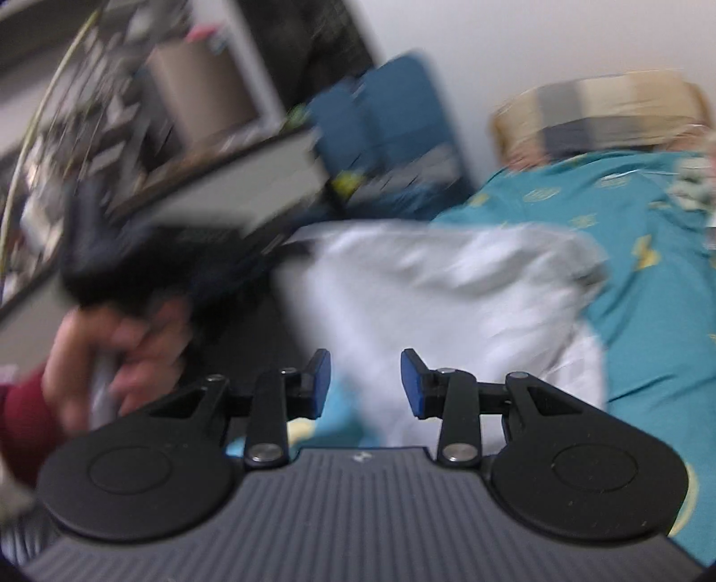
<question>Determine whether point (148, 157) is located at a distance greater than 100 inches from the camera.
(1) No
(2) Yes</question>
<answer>1</answer>
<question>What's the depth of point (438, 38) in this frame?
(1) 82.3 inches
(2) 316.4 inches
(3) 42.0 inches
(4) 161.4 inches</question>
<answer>3</answer>
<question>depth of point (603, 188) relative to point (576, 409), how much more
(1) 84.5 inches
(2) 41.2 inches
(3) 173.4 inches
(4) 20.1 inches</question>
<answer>4</answer>
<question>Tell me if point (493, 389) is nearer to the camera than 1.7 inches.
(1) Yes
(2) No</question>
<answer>2</answer>
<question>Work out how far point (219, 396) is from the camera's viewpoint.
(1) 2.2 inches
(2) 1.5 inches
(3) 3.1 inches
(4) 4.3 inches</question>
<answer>3</answer>
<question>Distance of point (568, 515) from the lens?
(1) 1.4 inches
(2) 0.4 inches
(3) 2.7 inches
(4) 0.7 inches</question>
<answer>1</answer>
